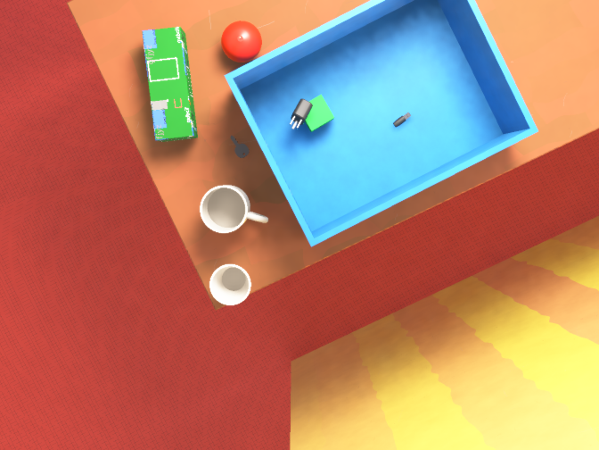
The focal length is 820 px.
Quick one: depth of the box at pixel (169, 84)?
Answer:
~1.38 meters
If you measured straight from the box at pixel (169, 84) to pixel (353, 77) with a ruler, what would you get?
Answer:
~0.32 meters
distance from camera to the block at pixel (318, 113)?
Answer:
~1.40 meters
Compute the depth of pixel (168, 422) in camera coordinates.
Answer:
~2.43 meters
How far into the scene is the cup at pixel (230, 284), counting from the camera?
Answer:
~1.46 meters
Check whether the distance from the camera to pixel (353, 77) is below 0.9 meters.
Answer:
no
Next, the distance between the block at pixel (318, 113) and pixel (381, 139).
Answer:
~0.13 meters
depth of pixel (335, 157)
Answer:
~1.45 meters
